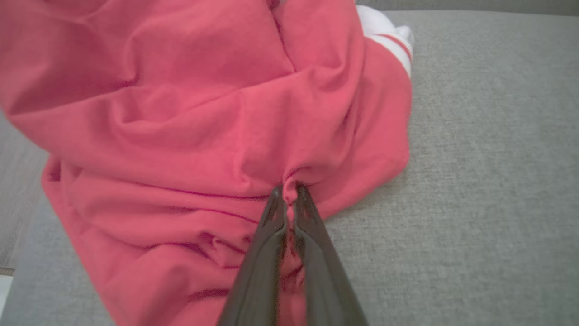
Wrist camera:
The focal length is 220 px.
Can you tell how far the grey cushion at [475, 180] is from the camera? Round it.
Approximately 0.10 metres
what depth is the garment at [190, 117] at
Round it.
Approximately 0.10 metres
Tell me how far into the scene the spot at [372, 50] sits, measured from the camera. Round it.
Approximately 0.11 metres
Give me the range from the camera to the spot at [170, 142]. Round it.
Approximately 0.11 metres
